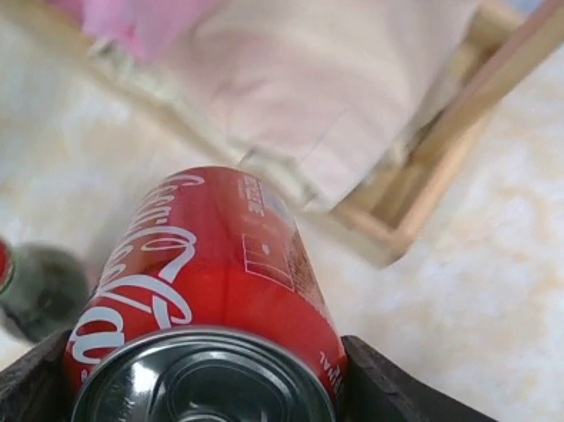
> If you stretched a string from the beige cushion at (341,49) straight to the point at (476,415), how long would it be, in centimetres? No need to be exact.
38 cm
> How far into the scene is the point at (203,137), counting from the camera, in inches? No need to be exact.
18 in
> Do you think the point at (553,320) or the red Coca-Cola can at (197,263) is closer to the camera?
The red Coca-Cola can at (197,263)
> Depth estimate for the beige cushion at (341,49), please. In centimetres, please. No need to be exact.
44 cm
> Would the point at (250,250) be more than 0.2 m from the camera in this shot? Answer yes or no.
No
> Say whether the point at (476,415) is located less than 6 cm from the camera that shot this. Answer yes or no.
No
